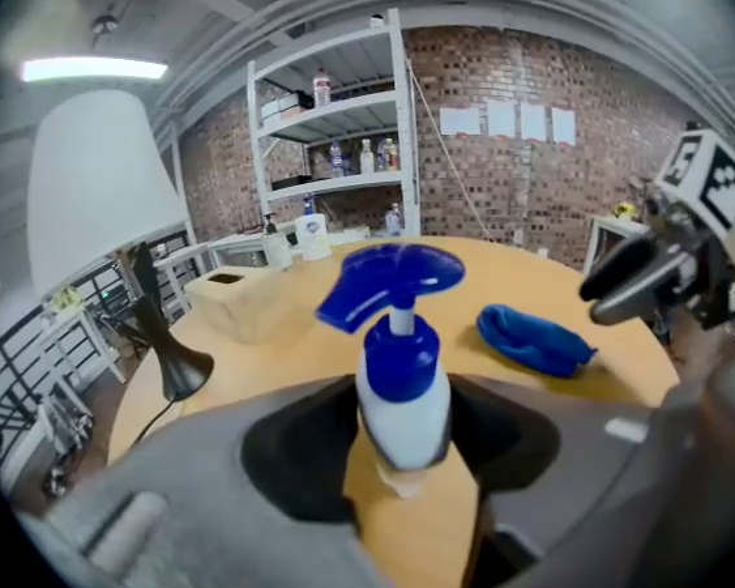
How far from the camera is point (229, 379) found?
0.23 m

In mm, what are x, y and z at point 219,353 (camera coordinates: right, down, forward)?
(-236, 96, 279)

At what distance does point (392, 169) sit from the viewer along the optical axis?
955mm

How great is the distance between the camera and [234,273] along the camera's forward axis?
35.0cm

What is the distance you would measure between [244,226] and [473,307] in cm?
248.0

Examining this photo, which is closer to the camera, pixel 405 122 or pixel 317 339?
pixel 317 339

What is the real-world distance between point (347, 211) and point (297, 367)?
63.03 inches

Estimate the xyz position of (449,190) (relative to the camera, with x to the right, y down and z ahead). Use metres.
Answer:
(0.618, -0.799, 1.302)

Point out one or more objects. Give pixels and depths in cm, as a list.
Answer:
- dispenser [402, 392]: 6.8 cm

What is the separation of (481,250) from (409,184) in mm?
564

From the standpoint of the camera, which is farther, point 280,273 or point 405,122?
point 405,122

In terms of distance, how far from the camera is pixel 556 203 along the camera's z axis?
1.05 metres

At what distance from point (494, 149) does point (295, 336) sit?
1696 mm

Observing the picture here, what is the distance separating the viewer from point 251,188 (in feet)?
5.88

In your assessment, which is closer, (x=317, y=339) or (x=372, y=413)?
(x=372, y=413)

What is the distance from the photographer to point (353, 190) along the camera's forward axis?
1521 mm

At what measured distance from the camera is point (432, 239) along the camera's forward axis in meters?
0.66

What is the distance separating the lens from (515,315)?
0.19 metres
